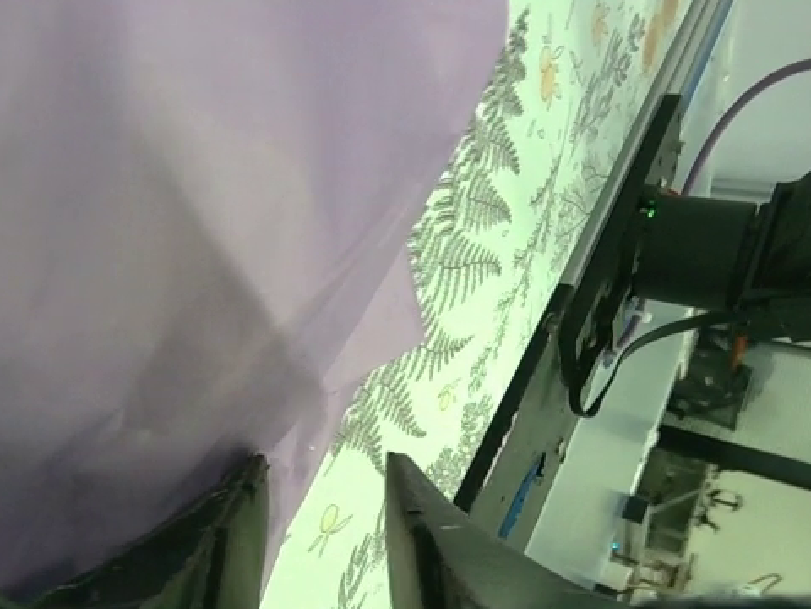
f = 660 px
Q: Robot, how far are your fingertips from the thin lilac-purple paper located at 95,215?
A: Measured at the fingertips, my distance to the thin lilac-purple paper located at 95,215 is 0.074 m.
